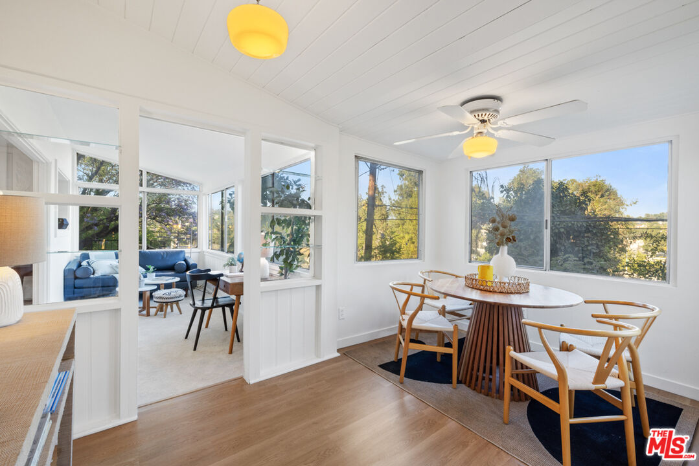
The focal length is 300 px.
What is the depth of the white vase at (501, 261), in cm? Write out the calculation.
Opposite edges: (502, 245), (502, 280)
Real size ≈ 31.9 cm
Apparent size = 280 − 245 = 35 px
Distance from the camera = focal length × real size / apparent size = 300 × 31.9 / 35 = 273.4 cm
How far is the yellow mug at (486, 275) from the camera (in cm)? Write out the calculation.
Opposite edges: (485, 264), (485, 286)
Real size ≈ 20.4 cm
Apparent size = 286 − 264 = 22 px
Distance from the camera = focal length × real size / apparent size = 300 × 20.4 / 22 = 278.2 cm
